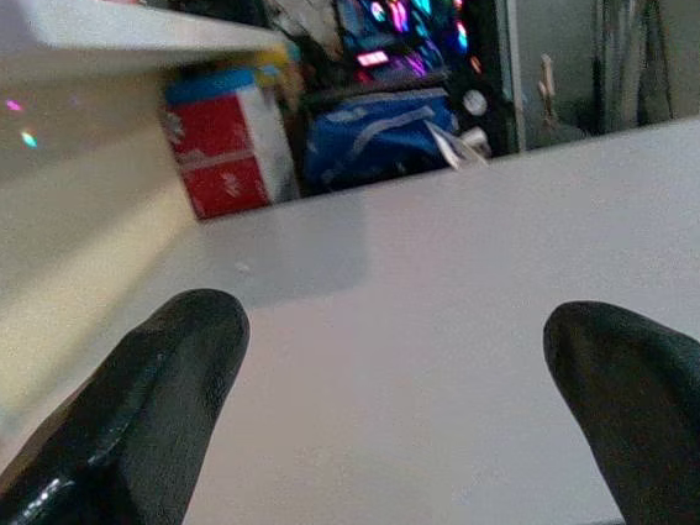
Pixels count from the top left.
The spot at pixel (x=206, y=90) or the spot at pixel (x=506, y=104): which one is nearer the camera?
the spot at pixel (x=206, y=90)

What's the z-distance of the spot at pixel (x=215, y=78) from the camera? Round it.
82 cm

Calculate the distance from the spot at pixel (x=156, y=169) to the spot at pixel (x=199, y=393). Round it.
77 cm

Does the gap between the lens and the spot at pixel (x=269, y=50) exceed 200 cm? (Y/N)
N

